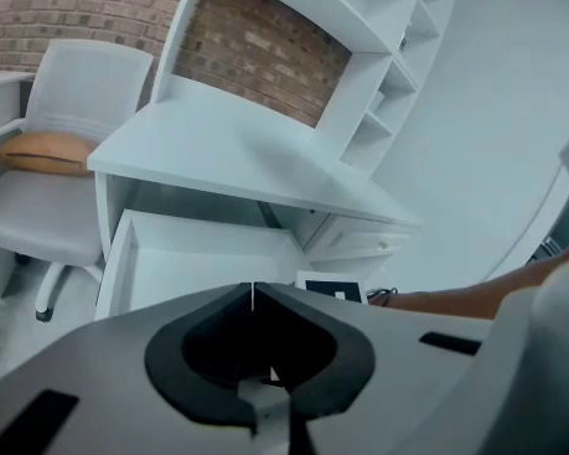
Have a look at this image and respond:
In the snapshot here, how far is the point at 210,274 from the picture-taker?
34.1cm

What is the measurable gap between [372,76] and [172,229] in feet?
2.882

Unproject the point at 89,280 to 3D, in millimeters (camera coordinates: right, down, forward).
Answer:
(-812, 276, 554)

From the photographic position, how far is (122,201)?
0.255 meters

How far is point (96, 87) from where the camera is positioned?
32.8 cm

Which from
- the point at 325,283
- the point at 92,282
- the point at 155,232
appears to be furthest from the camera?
the point at 92,282

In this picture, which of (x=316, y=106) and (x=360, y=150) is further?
(x=360, y=150)

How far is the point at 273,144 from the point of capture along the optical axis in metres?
0.497

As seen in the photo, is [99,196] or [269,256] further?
[269,256]

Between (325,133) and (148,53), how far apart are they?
0.805 m

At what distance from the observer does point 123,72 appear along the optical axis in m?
0.354

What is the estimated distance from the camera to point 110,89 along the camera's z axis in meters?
0.362

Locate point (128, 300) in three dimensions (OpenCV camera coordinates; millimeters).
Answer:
(-229, 123, 224)

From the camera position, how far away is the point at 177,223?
0.956 feet

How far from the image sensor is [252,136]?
0.462 meters

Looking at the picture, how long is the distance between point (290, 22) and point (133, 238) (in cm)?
96.6

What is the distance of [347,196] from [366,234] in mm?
127

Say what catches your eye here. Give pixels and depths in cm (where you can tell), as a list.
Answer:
- white desk (229,145): 33.1 cm
- orange cushion (48,150)
- white chair (62,197)
- drawer (211,251): 36.6 cm
